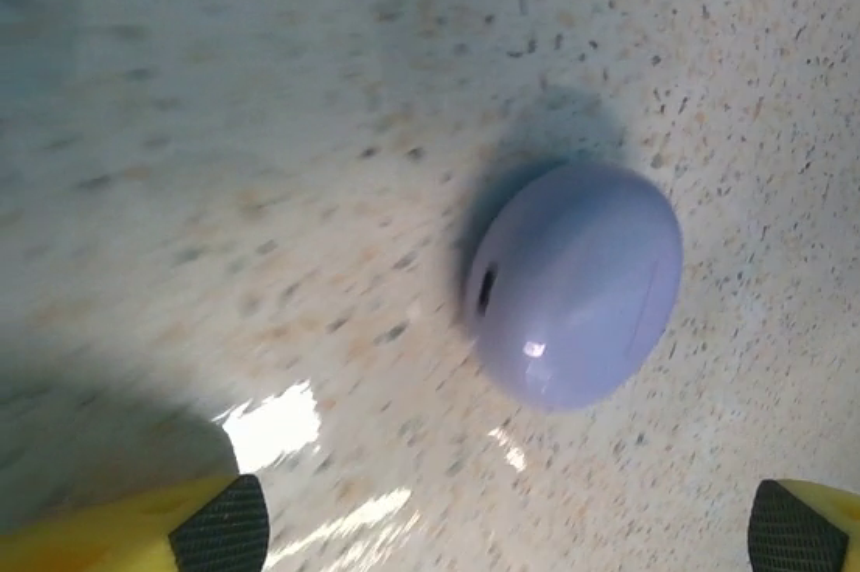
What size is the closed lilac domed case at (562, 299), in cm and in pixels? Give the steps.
Actual size ≈ 4.5 cm
Edges: (505, 386), (643, 179)
Size in pixels = √((643 - 505)² + (386 - 179)²) = 249 px
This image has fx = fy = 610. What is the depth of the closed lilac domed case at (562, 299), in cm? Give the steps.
Distance = focal length · actual size / size in pixels = 610 · 4.5 / 249 = 11.0 cm
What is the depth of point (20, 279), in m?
0.069
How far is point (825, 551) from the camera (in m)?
0.073
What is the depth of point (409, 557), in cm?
13.0
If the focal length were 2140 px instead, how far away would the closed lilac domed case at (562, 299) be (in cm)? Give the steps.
Distance = focal length · actual size / size in pixels = 2140 · 4.5 / 249 = 38.7 cm
